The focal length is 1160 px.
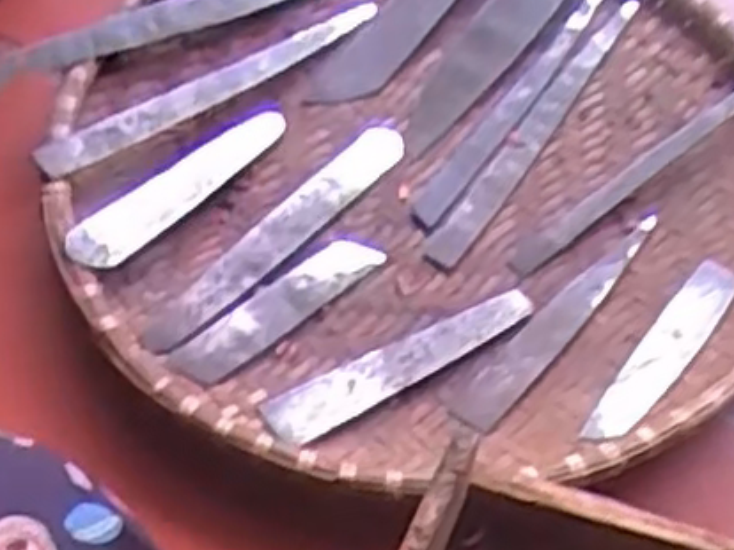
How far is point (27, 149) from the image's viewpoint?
517 mm

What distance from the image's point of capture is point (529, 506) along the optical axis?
392 millimetres

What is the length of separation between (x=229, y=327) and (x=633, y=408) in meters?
0.17

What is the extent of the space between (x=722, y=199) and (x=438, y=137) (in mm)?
136

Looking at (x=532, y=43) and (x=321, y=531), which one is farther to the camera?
(x=532, y=43)

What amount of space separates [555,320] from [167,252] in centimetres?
17.2

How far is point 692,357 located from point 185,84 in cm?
26.1

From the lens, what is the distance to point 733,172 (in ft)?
1.78

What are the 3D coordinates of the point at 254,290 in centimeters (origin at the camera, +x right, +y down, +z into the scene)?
(-4.8, 0.7, 50.4)

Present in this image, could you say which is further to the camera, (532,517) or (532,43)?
(532,43)

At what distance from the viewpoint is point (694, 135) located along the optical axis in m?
0.55

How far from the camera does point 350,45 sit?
0.59 m

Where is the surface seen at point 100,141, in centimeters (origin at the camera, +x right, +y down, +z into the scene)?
(-11.6, -5.8, 51.9)

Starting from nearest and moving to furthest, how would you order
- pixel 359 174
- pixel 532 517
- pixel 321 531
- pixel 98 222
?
1. pixel 532 517
2. pixel 321 531
3. pixel 98 222
4. pixel 359 174

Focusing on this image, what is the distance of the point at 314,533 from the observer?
0.44 m

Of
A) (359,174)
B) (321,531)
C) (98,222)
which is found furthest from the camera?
(359,174)

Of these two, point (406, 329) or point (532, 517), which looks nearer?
point (532, 517)

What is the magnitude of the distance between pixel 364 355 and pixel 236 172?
0.11m

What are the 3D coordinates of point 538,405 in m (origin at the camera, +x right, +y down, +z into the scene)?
(0.072, 0.055, 0.481)

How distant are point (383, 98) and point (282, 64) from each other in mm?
52

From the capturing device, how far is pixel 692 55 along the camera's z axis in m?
0.58

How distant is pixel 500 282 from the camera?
519mm

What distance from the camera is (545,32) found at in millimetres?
587
